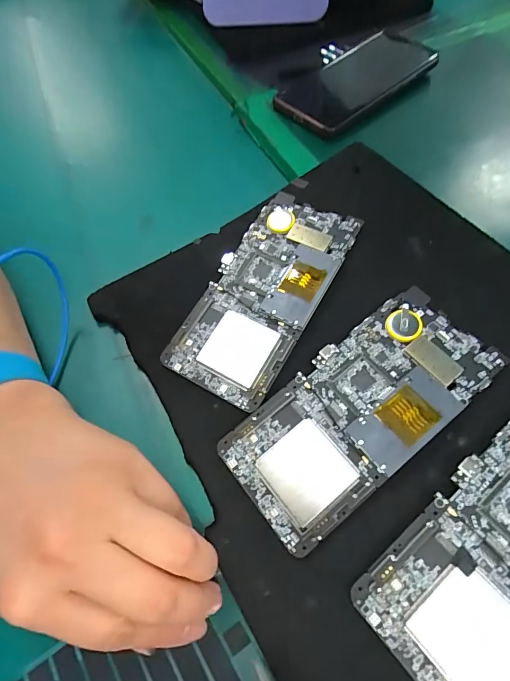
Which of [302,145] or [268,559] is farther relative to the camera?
[302,145]

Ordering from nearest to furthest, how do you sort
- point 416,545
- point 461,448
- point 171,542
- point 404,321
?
point 171,542 < point 416,545 < point 461,448 < point 404,321

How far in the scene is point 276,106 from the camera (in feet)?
1.111

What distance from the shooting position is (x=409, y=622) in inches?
6.68

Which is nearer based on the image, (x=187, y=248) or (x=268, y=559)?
(x=268, y=559)

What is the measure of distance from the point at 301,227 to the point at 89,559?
22.6cm

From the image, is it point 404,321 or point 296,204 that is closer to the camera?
point 404,321

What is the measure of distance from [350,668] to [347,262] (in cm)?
21.7

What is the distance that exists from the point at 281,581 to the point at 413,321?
0.517 ft

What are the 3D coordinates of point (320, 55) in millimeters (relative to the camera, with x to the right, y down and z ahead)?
(65, -282, 375)

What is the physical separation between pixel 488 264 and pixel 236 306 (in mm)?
159

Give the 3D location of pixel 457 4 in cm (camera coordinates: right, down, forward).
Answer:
(20.6, -34.3, 38.7)

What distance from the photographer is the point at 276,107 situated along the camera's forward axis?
33.9cm

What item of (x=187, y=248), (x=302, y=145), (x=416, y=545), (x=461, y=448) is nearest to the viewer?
(x=416, y=545)

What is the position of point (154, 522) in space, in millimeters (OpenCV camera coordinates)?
(-41, 75, 156)

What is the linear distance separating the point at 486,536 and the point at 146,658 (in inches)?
6.66

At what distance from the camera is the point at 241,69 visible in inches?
14.81

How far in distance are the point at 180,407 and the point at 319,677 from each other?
0.148 meters

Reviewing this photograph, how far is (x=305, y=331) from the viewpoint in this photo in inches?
9.45

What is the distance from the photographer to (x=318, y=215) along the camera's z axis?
26.9 centimetres

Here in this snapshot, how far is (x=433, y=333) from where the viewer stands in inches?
8.70

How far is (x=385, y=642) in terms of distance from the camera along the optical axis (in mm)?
169

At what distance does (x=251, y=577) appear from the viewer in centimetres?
18.9
